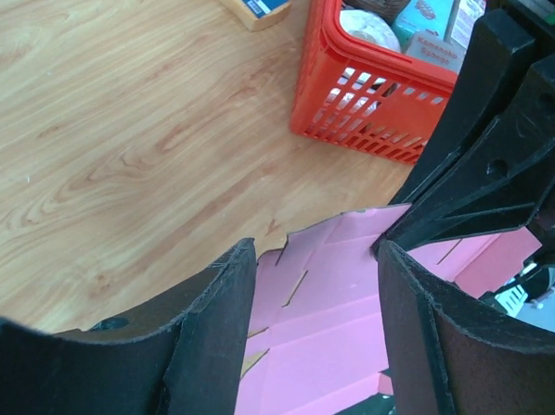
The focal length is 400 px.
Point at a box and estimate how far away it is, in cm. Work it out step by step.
Pixel: (426, 13)
Opposite edges: (408, 5), (446, 25)
Apparent size = sqrt((446 - 408)**2 + (25 - 5)**2) = 43 px
True size ~ 6.1 cm
Depth = focal length * true size / apparent size = 400 * 6.1 / 43 = 56.7 cm
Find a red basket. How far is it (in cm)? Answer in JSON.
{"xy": [374, 117], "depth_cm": 44.1}
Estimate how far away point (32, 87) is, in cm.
44.1
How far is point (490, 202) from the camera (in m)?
0.187
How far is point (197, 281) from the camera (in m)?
0.101
